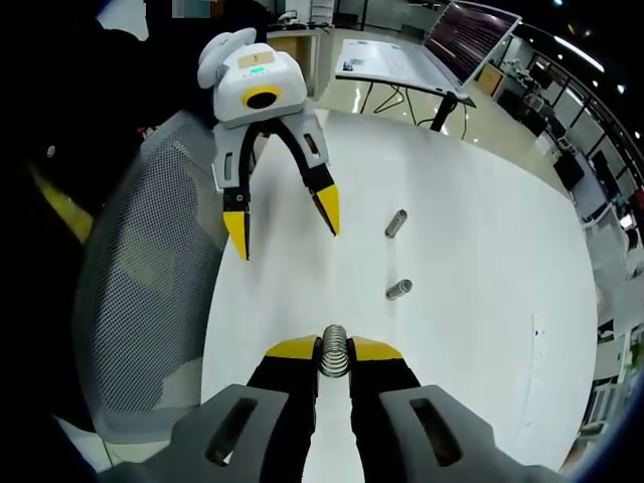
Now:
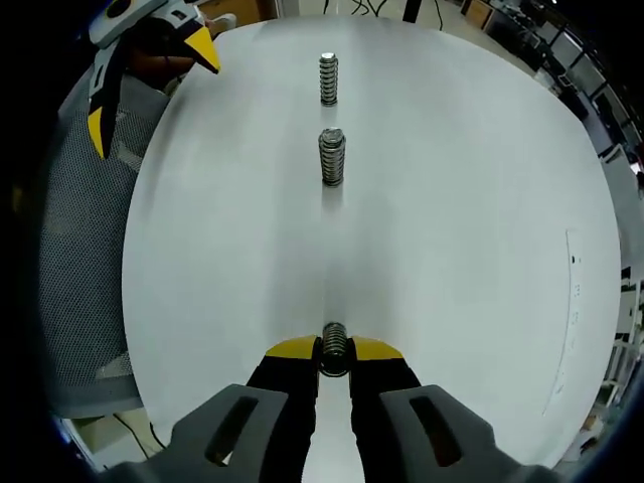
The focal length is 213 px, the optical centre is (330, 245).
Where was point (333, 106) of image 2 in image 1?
[392, 238]
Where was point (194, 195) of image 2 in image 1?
[295, 288]
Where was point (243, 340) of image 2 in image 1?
[328, 386]
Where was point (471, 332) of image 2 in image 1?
[457, 381]
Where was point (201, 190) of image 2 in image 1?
[302, 286]
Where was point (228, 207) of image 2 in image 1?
[325, 304]
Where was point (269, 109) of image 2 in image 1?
[349, 231]
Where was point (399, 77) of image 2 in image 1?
[433, 211]
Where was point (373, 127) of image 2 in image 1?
[415, 258]
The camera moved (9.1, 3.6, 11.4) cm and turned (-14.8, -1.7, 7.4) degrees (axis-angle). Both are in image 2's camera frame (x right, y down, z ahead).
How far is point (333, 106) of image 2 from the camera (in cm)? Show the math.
Same point in image 1: (392, 238)
Lens distortion: too large to triangulate
Depth by eye ≈ 17.6 cm
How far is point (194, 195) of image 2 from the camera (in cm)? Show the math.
Same point in image 1: (295, 288)
Lens distortion: too large to triangulate
Depth by eye ≈ 16.3 cm
